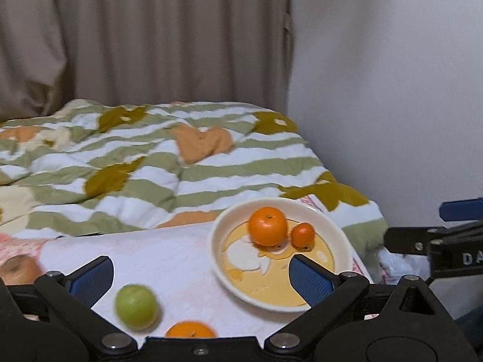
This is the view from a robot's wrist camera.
the large orange at (268,227) width (real): 5.5cm
farther item, the large orange at (268,227) vs the striped blanket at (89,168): the striped blanket
the green apple distance from viewpoint: 28.7cm
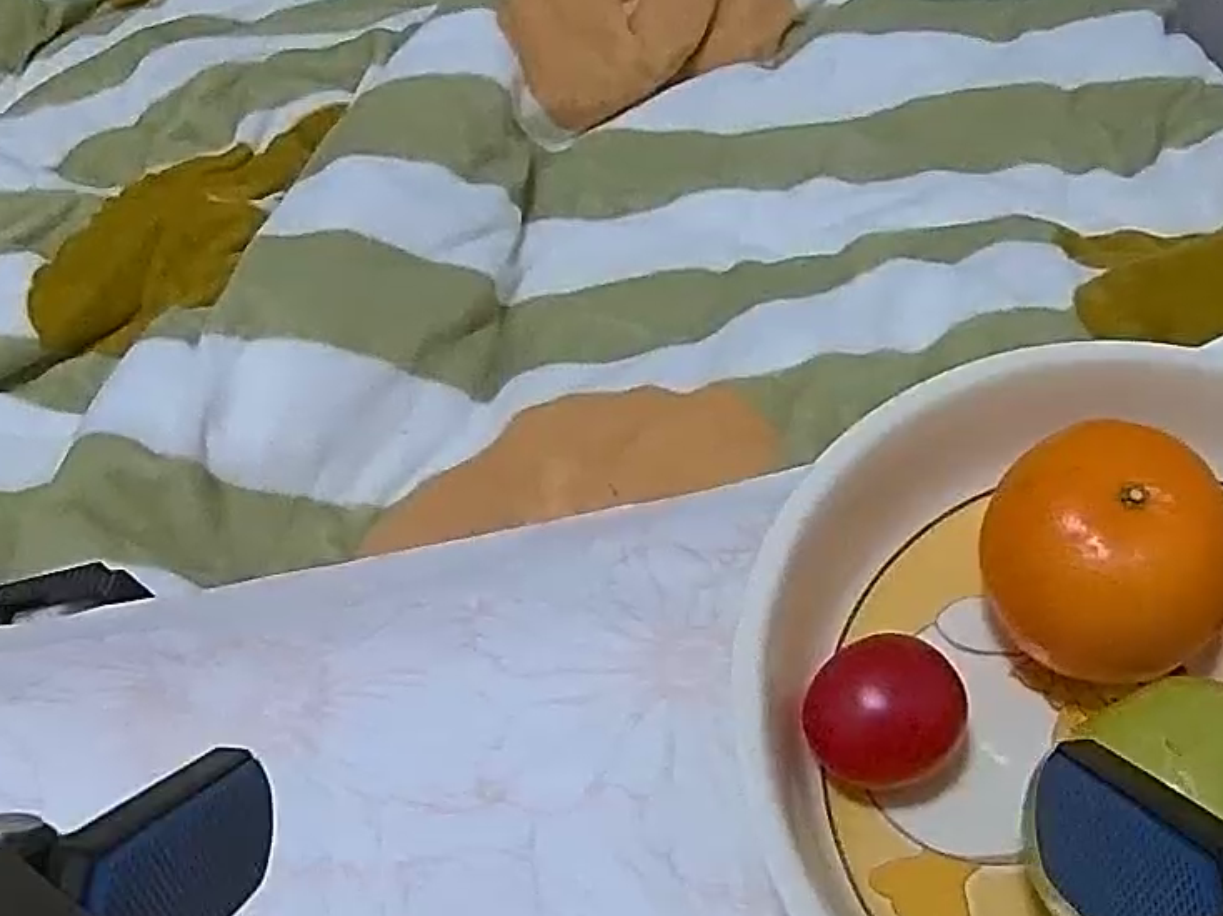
the cherry tomato at (882,711) width (real): 3.2cm
farther item, the cherry tomato at (882,711) vs the green fruit: the cherry tomato
